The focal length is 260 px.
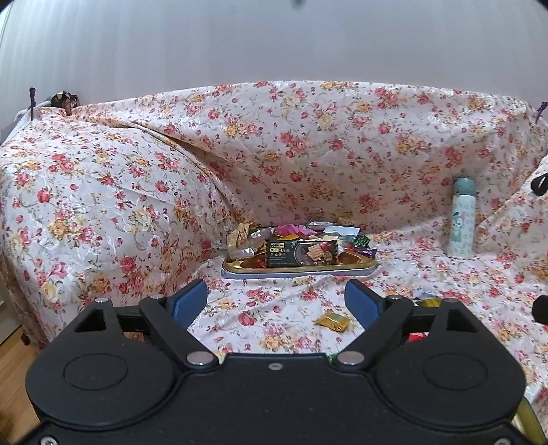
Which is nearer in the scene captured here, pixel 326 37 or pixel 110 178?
pixel 110 178

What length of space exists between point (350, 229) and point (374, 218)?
0.119 metres

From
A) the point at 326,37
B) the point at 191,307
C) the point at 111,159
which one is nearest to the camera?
the point at 191,307

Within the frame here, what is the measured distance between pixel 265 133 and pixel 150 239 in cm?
32.1

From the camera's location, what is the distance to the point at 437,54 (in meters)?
0.438

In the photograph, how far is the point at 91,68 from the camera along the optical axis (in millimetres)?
558

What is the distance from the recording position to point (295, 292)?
429mm

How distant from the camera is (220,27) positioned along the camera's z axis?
49.4cm

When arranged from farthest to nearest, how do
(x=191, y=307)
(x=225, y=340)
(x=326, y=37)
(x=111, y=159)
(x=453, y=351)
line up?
(x=326, y=37) > (x=111, y=159) > (x=225, y=340) > (x=191, y=307) > (x=453, y=351)

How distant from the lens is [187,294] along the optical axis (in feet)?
0.374

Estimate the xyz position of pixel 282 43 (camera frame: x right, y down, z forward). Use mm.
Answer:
(13, -422, 492)

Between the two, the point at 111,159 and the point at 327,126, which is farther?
the point at 327,126

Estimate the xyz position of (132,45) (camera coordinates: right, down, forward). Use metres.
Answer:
(-0.425, -0.524, 0.528)

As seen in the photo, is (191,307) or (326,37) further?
(326,37)

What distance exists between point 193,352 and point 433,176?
2.032ft

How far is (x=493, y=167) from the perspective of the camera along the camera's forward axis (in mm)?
442

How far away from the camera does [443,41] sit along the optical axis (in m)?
0.420

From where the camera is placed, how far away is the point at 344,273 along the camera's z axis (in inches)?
17.85

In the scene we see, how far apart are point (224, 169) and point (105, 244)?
34.9cm

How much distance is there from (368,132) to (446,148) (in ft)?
0.625

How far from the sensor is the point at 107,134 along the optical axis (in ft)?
1.442

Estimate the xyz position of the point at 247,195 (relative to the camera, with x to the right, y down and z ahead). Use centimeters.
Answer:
(-7.2, -6.7, 62.6)
